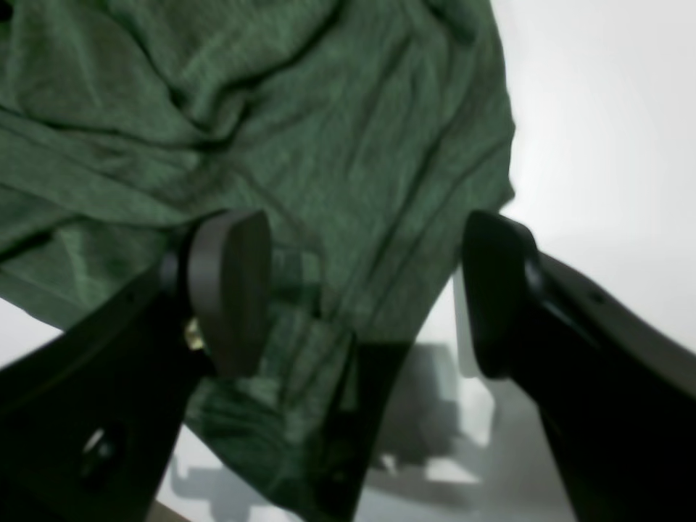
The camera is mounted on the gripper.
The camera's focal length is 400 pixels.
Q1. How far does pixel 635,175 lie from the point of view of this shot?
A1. 144 millimeters.

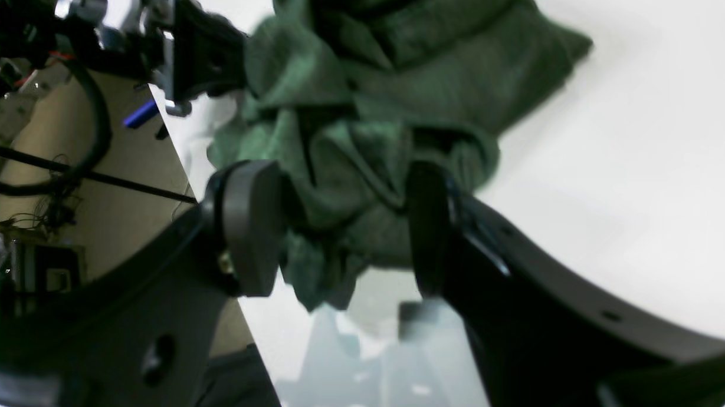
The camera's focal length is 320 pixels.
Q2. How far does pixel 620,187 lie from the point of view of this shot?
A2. 153 millimeters.

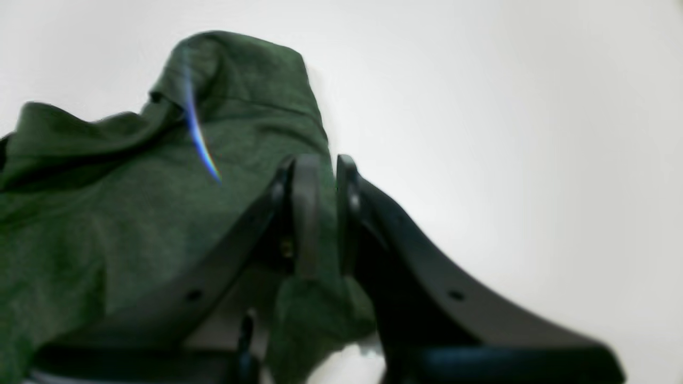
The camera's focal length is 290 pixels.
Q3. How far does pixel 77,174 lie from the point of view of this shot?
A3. 167 millimeters.

